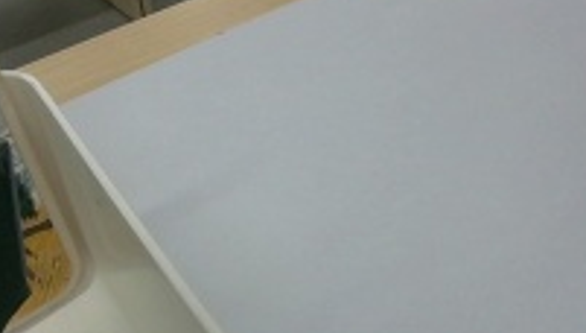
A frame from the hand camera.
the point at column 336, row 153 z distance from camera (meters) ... 0.343
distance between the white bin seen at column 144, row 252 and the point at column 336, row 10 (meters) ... 0.324
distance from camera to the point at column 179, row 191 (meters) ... 0.325
